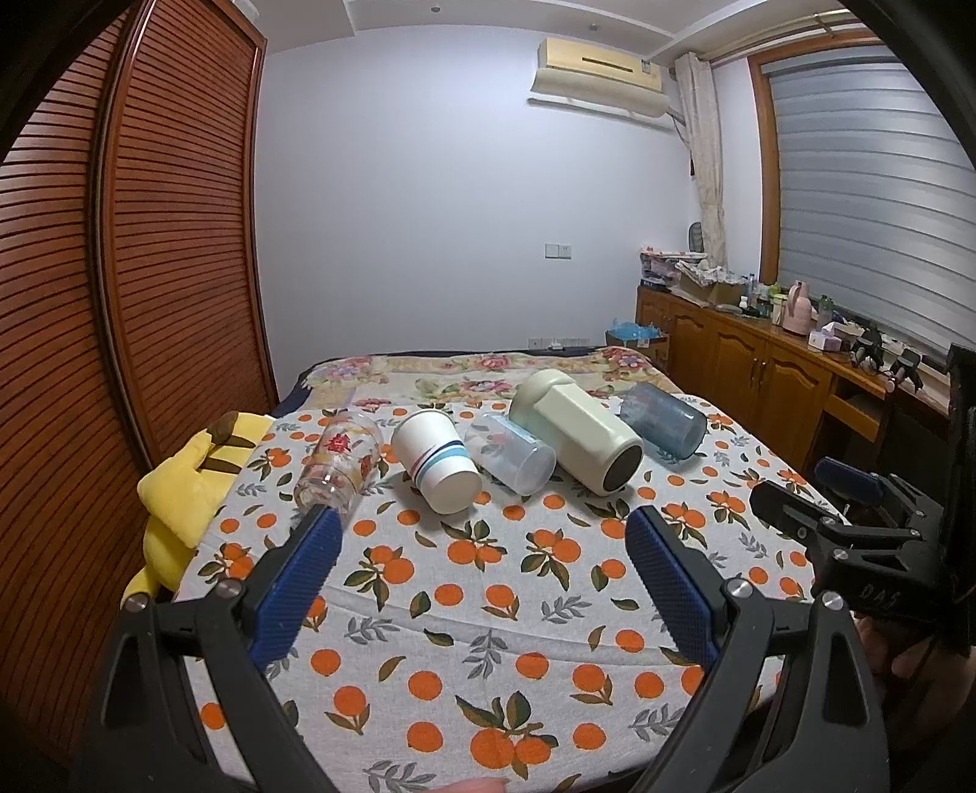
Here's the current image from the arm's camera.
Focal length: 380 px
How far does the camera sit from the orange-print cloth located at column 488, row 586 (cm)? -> 25.7cm
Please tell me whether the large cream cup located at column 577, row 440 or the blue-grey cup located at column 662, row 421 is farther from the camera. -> The blue-grey cup
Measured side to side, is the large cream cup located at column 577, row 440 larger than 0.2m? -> No
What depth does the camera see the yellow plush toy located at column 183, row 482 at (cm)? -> 42.1cm
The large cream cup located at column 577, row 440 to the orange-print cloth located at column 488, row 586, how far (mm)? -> 158mm
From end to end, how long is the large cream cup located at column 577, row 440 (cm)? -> 15.3cm
